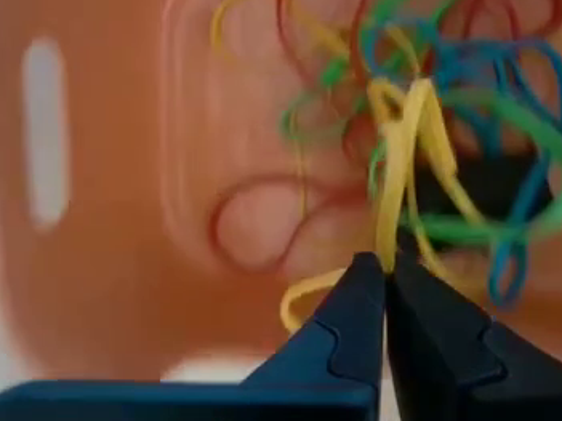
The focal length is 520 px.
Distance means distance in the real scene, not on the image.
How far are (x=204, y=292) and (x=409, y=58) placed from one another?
4.56 inches

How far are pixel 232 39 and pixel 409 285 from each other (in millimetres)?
123

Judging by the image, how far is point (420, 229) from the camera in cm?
16.2

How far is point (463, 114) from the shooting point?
6.57 inches

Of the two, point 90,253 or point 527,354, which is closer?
point 527,354

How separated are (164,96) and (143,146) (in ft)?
0.06

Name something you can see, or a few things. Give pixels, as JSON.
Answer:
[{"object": "yellow band", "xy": [397, 165]}, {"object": "bands", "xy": [442, 119]}]

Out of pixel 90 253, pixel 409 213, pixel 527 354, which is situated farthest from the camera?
pixel 90 253

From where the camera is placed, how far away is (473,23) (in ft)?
0.54

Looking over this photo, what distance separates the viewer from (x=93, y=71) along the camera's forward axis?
17.4cm

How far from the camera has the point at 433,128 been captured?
0.15 metres

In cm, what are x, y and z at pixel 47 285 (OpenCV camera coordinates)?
(-9.3, 3.0, 21.7)

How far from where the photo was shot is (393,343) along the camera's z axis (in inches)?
3.51

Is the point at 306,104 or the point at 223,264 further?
the point at 223,264

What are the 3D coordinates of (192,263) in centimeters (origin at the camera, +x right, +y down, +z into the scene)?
(-3.3, 2.0, 20.3)

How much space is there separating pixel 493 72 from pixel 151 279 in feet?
0.48

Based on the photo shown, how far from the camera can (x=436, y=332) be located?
70 mm

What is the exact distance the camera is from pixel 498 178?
0.17m
